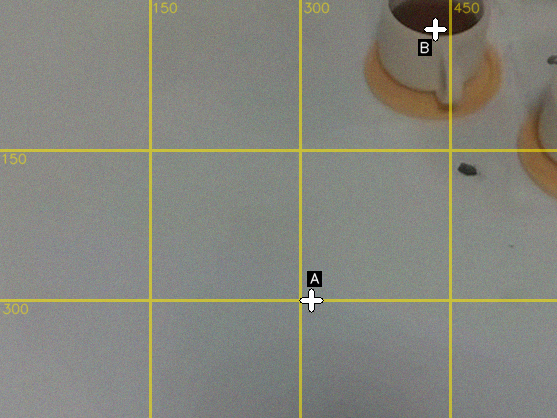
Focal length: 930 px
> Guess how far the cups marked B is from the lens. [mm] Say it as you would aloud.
Five hundred twenty-three millimetres
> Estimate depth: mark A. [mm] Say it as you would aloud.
Four hundred forty-two millimetres
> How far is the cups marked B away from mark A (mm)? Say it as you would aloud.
One hundred eighty millimetres
